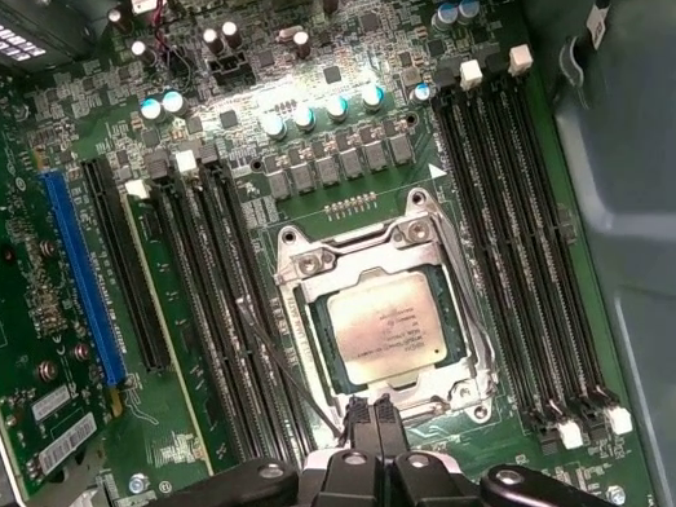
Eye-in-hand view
The distance from the camera to pixel (x=420, y=199) comes out to 8.4 inches.
The distance from the camera to pixel (x=172, y=193) comes out to 8.0 inches.
The distance from the camera to pixel (x=521, y=226) comes out to 8.3 inches.
The distance from the camera to pixel (x=358, y=479) comes out to 4.2 inches.
The distance from the camera to pixel (x=496, y=148) comes out to 8.3 inches.
The distance from the camera to pixel (x=237, y=96) comes out to 8.2 inches.
Pixel (x=496, y=148) and pixel (x=172, y=193) are 5.2 inches apart.
